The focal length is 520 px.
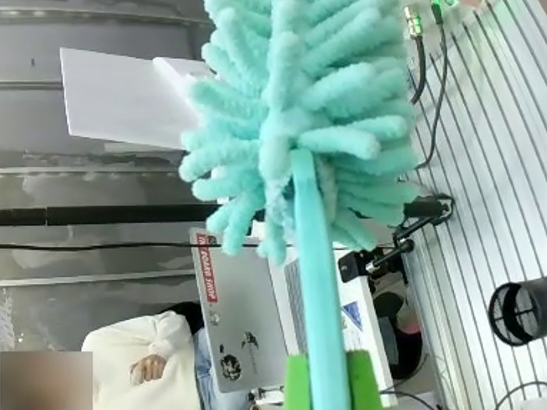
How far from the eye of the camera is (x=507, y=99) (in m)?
0.631

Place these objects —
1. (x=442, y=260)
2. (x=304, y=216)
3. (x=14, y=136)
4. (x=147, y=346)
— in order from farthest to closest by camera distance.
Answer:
(x=14, y=136) > (x=147, y=346) > (x=442, y=260) > (x=304, y=216)

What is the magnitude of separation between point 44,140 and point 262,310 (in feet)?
8.215

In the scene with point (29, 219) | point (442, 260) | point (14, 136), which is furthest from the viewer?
point (14, 136)

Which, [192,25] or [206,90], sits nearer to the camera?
[206,90]

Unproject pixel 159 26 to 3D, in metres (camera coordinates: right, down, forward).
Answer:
(-0.806, -1.247, 3.446)

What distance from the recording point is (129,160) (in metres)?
3.050

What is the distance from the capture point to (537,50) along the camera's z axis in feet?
1.884

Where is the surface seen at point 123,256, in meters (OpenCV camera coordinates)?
(-0.821, 0.273, 2.756)

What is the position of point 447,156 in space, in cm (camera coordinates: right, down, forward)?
(26.0, -7.5, 75.0)

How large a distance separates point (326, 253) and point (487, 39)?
25.21 inches

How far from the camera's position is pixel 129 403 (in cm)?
143.7

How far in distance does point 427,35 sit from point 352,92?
2.311 feet

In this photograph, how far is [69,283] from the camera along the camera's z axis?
262.4 cm

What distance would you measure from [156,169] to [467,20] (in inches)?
101.80

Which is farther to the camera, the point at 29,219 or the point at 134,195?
the point at 134,195

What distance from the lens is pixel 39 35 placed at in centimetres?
315.8

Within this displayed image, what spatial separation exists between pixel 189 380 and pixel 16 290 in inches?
60.77

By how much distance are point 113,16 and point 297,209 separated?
3.657 metres

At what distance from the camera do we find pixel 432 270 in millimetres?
774

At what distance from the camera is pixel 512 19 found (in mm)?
608

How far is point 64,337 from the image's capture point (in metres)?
2.517
